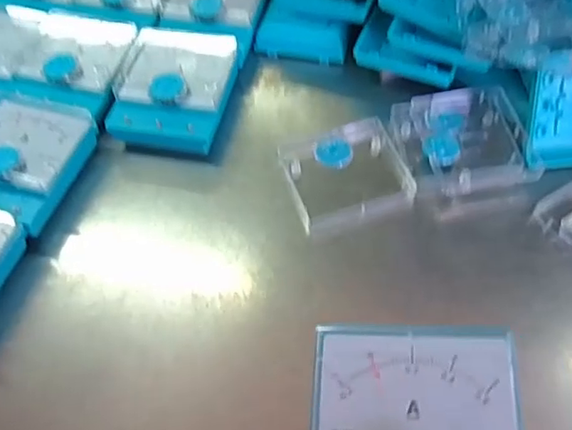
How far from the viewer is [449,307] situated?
0.43 metres

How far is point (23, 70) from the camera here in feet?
1.77

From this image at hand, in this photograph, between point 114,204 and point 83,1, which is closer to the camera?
point 114,204

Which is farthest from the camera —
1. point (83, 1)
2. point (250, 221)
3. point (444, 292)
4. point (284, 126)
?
point (83, 1)

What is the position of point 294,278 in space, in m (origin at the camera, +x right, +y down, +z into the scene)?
(0.007, 0.050, 0.443)

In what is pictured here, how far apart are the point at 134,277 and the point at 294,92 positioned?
0.24 metres

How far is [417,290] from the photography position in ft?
1.41

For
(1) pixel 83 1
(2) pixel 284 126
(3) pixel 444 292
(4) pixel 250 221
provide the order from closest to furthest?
1. (3) pixel 444 292
2. (4) pixel 250 221
3. (2) pixel 284 126
4. (1) pixel 83 1

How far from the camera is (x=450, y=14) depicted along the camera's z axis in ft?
1.70

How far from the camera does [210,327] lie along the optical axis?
42.4 centimetres

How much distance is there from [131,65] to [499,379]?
42.0cm

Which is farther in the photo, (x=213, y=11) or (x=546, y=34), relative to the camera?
(x=213, y=11)

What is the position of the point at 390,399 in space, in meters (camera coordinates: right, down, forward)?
(0.052, 0.092, 0.278)

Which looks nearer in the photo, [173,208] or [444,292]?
[444,292]

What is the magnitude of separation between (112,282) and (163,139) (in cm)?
13.6

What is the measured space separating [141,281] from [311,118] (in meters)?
0.22

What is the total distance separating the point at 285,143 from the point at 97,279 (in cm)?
20.6

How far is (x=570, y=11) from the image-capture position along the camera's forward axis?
0.49 m

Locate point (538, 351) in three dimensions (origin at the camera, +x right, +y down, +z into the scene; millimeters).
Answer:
(188, 101, 415)

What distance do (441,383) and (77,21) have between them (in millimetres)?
508

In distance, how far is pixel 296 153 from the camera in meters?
0.51

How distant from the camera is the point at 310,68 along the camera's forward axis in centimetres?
58.3

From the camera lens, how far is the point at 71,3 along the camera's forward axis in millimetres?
592
